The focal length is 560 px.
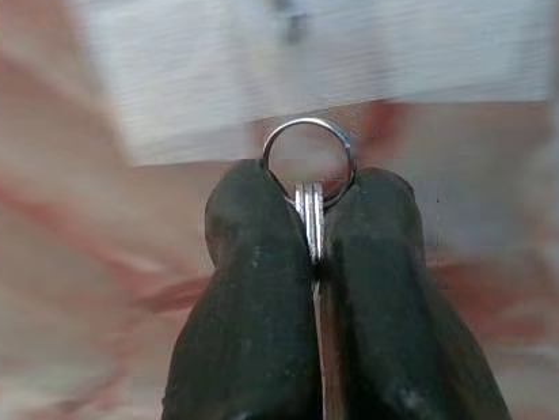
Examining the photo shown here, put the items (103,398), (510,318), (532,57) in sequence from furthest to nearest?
(103,398), (510,318), (532,57)

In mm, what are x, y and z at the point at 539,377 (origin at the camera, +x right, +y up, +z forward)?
(84, -54, 182)

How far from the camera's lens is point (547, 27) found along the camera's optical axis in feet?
0.36

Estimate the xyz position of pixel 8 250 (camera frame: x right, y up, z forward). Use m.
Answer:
(-0.084, -0.013, 0.172)

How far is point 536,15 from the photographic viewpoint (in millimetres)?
107

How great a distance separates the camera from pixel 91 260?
17.0 cm

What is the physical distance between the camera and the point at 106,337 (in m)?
0.20

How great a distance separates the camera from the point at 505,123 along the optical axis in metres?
0.12

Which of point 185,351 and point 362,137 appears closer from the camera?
point 185,351

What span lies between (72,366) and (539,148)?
0.18 meters

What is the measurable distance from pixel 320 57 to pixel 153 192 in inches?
2.35

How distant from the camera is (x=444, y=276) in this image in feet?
0.51

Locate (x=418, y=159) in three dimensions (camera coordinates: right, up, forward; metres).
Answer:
(0.034, 0.012, 0.132)

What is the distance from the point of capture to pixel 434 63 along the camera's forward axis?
11.6 centimetres

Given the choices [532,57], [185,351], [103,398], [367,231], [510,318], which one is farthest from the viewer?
[103,398]

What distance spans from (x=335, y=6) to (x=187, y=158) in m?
0.05

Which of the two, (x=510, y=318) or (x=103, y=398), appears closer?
(x=510, y=318)

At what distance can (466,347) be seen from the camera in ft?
0.23

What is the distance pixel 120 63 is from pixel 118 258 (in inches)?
2.61

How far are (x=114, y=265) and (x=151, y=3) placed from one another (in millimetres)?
86

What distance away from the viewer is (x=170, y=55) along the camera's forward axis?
122 mm

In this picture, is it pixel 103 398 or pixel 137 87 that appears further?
pixel 103 398

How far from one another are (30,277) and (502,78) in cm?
15.1
